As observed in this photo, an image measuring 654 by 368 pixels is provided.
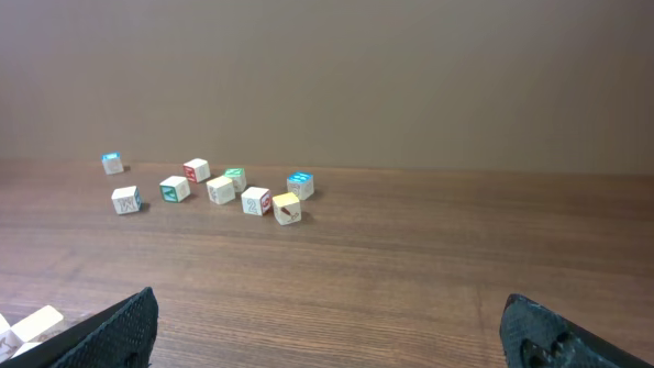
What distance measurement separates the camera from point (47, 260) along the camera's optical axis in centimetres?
43.6

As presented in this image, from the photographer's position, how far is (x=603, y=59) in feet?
1.609

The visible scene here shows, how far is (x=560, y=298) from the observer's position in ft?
1.103

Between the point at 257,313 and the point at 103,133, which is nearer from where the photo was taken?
the point at 257,313

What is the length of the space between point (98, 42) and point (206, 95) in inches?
8.36

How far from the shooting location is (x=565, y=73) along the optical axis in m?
0.507

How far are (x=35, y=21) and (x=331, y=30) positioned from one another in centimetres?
53.6

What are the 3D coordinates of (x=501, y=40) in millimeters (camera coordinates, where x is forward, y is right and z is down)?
(504, 251, -207)

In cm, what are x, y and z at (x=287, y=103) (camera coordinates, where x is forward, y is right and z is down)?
(60.8, -6.7, -13.7)

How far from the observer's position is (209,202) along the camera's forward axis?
548 mm

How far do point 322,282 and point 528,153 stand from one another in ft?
1.347

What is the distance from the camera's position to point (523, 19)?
48.7 cm

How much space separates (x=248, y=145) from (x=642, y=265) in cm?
57.9

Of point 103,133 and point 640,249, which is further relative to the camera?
point 103,133

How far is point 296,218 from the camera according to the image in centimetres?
48.3

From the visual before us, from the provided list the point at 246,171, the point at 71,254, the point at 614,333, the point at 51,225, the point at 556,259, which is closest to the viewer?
the point at 614,333

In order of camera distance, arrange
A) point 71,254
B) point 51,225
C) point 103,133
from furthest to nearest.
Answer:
point 103,133, point 51,225, point 71,254

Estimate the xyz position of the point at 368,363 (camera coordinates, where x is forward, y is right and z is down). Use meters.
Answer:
(0.288, 0.034, 0.145)

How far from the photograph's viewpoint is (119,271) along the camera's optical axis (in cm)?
40.8

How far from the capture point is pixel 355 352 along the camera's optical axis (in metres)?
0.297

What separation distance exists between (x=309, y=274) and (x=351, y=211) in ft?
0.452

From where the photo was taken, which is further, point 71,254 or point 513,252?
point 71,254

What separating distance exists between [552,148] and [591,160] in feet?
0.211
